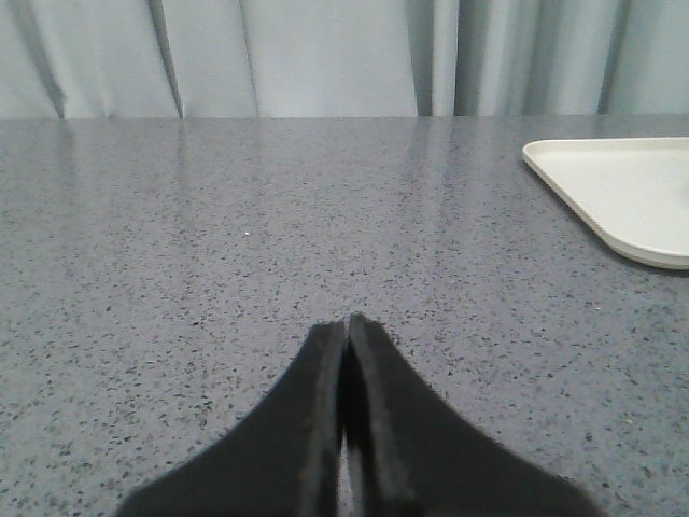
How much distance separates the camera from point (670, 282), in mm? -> 283
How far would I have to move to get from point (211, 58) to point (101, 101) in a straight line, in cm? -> 14.1
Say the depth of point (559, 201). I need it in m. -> 0.385
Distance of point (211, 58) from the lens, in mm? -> 592
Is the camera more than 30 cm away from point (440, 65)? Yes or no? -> yes
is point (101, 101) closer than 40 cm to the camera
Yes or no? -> no
